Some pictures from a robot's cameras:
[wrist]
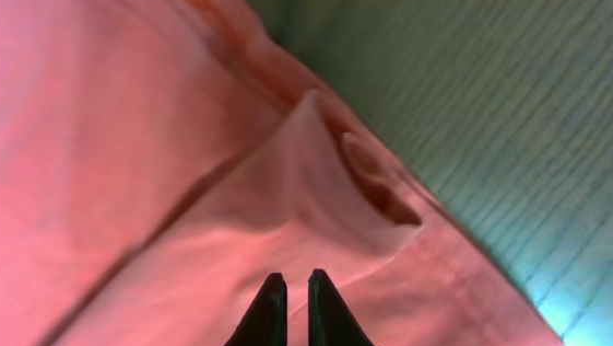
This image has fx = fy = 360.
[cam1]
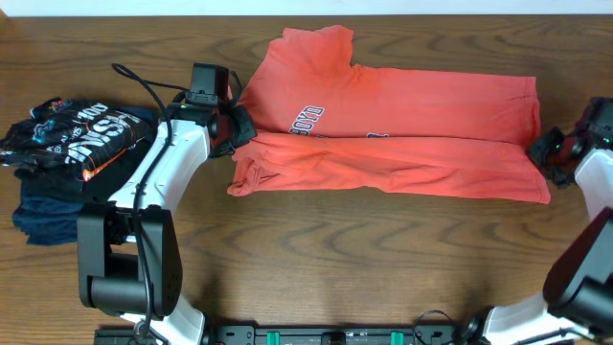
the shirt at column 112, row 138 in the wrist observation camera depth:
17.1 cm.
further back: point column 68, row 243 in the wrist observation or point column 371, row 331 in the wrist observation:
Point column 68, row 243 in the wrist observation.
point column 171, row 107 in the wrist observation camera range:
16.2 cm.
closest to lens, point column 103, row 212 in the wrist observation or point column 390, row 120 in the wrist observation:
Point column 390, row 120 in the wrist observation.
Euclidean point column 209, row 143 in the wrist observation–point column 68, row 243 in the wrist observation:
10.1 cm.
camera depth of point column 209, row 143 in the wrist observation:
16.1 cm.
